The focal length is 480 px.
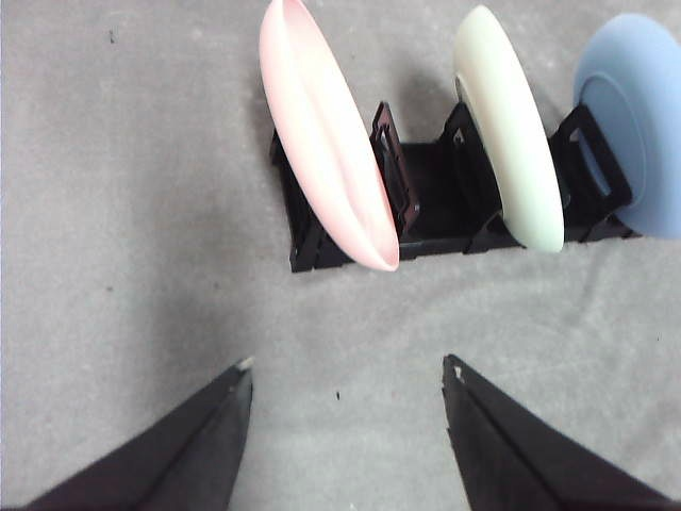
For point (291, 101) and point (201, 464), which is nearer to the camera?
point (201, 464)

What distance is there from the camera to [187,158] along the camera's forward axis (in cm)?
41.3

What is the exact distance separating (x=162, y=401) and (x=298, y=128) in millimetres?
202

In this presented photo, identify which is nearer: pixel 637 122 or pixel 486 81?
pixel 486 81

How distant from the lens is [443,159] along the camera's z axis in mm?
468

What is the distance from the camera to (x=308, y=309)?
380 mm

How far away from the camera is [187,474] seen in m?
0.09

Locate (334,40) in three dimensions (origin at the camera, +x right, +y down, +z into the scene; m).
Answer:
(-0.015, -0.233, 0.526)

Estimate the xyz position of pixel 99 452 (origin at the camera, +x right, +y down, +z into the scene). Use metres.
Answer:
(-0.154, 0.122, 0.301)

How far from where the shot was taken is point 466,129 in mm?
419

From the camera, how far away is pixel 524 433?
0.275 feet

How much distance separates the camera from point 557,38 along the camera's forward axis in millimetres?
633

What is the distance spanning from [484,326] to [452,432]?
1.035 feet

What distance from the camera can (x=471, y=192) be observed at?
436 mm

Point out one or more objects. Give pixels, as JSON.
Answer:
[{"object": "rack", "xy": [426, 203]}]

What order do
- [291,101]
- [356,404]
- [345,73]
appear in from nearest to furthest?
1. [291,101]
2. [356,404]
3. [345,73]

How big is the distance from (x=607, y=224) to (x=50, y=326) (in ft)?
1.57

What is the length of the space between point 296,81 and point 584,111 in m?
0.33
